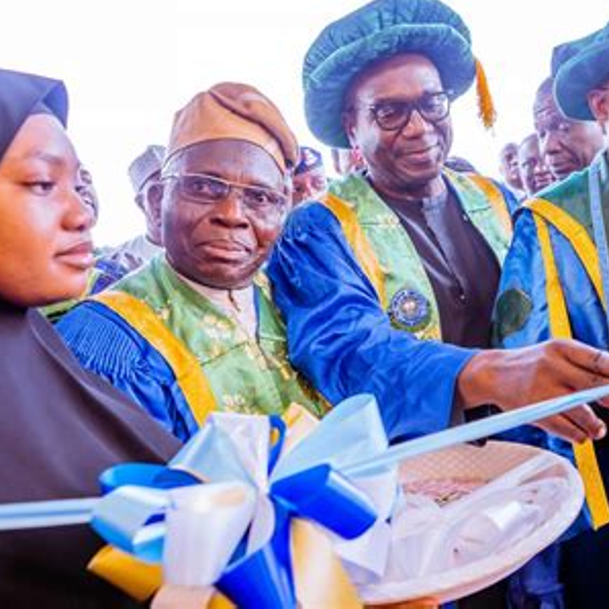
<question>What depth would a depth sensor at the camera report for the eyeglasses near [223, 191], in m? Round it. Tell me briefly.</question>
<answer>Somewhere near 1.8 meters.</answer>
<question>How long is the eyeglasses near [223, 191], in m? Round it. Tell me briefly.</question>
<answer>It's 0.2 meters long.</answer>
